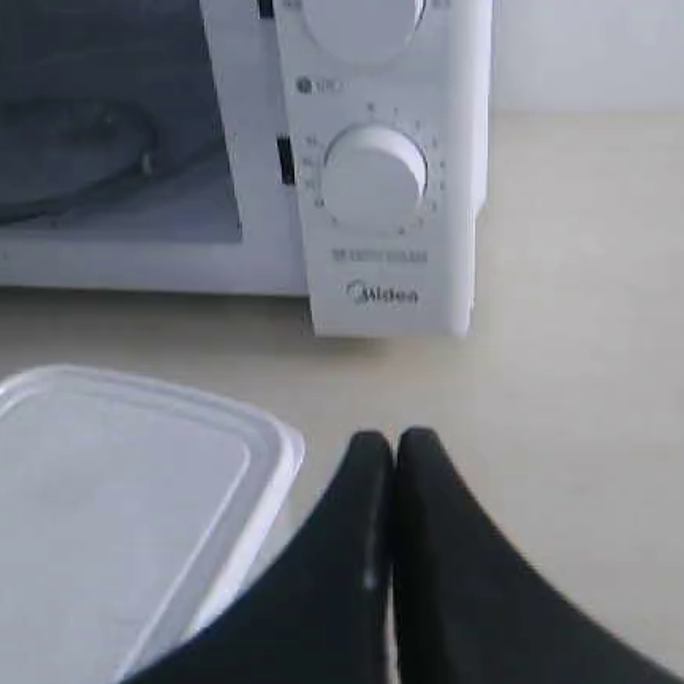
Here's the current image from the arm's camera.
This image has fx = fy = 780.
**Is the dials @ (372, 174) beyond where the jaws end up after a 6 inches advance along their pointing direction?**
yes

